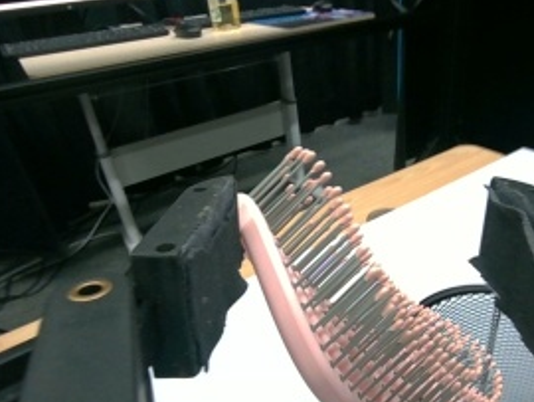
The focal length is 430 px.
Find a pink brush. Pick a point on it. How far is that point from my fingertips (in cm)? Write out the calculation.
Where the fingertips would meet: pixel (368, 254), depth ≈ 11.4 cm
Pink brush: pixel (406, 379), depth ≈ 11.7 cm
Ahead = object depth - fingertip depth = 11.7 - 11.4 = 0.3 cm
Right of the fingertips ≈ 1.1 cm
Down from the fingertips ≈ 3.4 cm
Distance = √(ahead² + right² + down²) = √(0.3² + 1.1² + 3.4²) = 3.6 cm
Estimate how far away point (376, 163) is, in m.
2.040
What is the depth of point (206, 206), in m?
0.086
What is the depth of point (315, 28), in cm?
118.0
